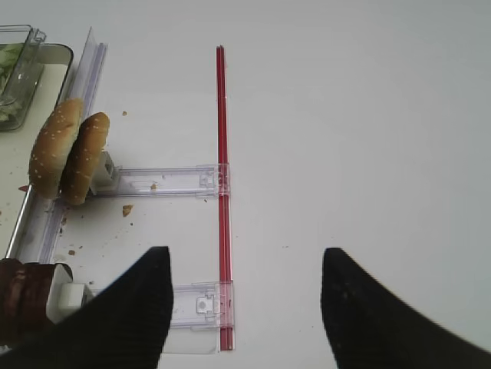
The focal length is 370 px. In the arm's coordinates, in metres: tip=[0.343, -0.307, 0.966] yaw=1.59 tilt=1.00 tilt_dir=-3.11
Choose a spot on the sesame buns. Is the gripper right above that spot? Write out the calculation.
Sesame buns: at (67, 149)
Where the gripper would land: (249, 355)
Gap right in the image ≈ -0.127 m
Gap up in the image ≈ 0.117 m
Image right, in the arm's axes = (cos(yaw), sin(yaw)) = (cos(1.59), sin(1.59)) = (-0.019, 1.000)
Image up, in the arm's axes = (-sin(yaw), cos(yaw)) = (-1.000, -0.019)
Move = gap right × image right + gap up × image up = -0.127 × (-0.019, 1.000) + 0.117 × (-1.000, -0.019) = (-0.115, -0.129) m
Target = tip + move = (0.343, -0.307) + (-0.115, -0.129) = (0.228, -0.436) m
Distance to move = √((-0.115)² + (-0.129)²) = 0.173 m
Lined up (within 0.02 m)? 0.173 ≥ 0.02, so no
